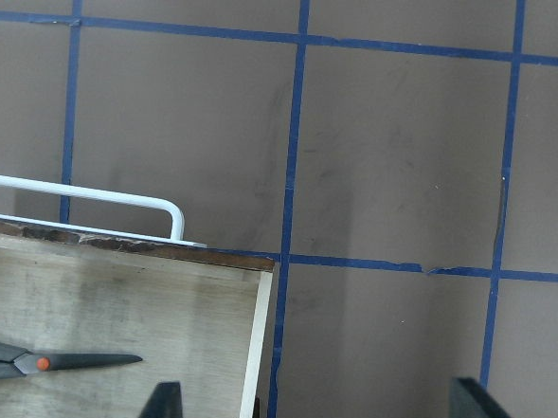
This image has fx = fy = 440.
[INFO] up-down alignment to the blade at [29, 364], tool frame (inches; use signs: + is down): 3
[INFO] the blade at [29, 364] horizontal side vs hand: left
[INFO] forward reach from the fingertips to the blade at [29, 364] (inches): 7
